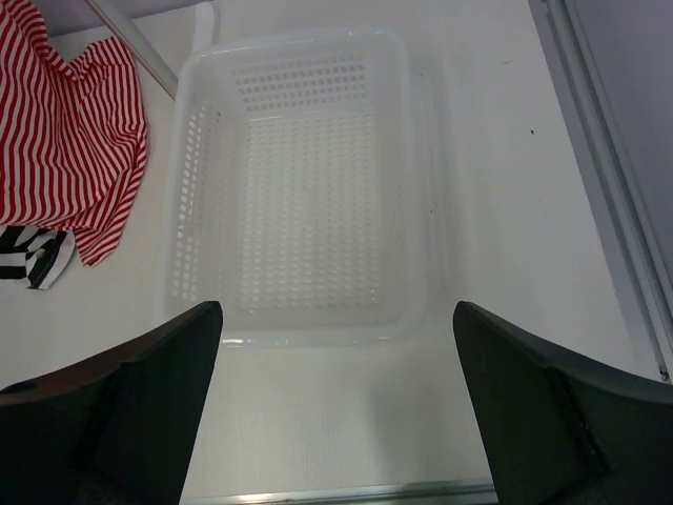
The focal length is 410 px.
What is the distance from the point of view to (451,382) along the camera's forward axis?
43.8 centimetres

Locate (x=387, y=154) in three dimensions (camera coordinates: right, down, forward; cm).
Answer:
(5.7, -12.6, 50.6)

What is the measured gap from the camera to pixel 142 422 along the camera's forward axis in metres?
0.091

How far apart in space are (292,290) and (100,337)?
0.835 feet

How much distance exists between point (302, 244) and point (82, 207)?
10.82 inches

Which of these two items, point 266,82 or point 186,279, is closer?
point 186,279

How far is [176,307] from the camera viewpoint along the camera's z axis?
41.4 centimetres

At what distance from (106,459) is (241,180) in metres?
0.488

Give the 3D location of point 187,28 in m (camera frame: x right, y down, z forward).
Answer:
(-0.237, -0.352, 0.630)

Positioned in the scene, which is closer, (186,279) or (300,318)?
(186,279)

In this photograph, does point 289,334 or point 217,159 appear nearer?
point 289,334

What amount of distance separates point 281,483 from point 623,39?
2.130 feet

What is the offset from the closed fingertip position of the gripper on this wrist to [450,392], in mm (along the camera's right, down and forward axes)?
(118, 125, 287)

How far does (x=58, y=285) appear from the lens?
1.781ft

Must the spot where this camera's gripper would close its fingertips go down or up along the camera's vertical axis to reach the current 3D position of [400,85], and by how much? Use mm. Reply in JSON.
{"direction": "up", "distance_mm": 198}

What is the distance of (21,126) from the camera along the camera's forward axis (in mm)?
461

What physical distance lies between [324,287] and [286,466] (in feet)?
0.650

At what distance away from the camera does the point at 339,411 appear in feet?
1.468

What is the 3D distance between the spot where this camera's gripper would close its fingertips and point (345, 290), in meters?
0.329

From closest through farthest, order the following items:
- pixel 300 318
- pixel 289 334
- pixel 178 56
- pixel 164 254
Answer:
pixel 289 334, pixel 164 254, pixel 300 318, pixel 178 56

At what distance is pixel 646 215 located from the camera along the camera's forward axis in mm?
478

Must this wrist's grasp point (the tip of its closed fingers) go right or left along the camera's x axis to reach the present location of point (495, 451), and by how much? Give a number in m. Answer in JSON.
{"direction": "right", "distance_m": 0.044}

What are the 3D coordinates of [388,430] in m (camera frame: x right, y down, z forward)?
(0.051, 0.184, 0.435)

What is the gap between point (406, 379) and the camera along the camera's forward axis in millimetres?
446

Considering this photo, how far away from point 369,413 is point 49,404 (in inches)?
16.30

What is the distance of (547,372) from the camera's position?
84mm

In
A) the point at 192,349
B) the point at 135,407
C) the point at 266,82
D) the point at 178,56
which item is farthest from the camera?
the point at 178,56
